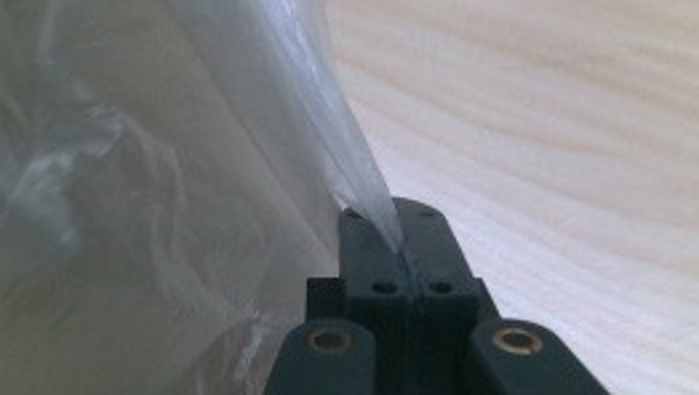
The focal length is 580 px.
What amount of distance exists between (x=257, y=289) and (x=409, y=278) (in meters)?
0.129

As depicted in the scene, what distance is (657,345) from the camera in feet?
0.615

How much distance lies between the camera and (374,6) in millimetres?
273

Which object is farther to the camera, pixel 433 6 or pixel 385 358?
pixel 433 6

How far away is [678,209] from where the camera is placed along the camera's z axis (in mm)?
203

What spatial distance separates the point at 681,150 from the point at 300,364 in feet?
0.636

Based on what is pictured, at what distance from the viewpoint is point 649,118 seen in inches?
8.63

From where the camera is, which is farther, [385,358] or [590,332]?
[590,332]

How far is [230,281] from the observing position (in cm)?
21.4

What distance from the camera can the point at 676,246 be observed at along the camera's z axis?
19.8 cm

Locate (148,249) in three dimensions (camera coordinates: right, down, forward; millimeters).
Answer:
(-79, 20, 224)

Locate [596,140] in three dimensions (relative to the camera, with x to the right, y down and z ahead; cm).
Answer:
(9.3, -2.2, 22.1)

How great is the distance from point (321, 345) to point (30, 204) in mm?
203

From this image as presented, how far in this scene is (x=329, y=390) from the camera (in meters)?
0.064

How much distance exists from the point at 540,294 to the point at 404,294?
0.132 m

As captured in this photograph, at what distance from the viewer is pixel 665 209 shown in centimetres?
20.4

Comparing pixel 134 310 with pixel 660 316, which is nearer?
pixel 660 316
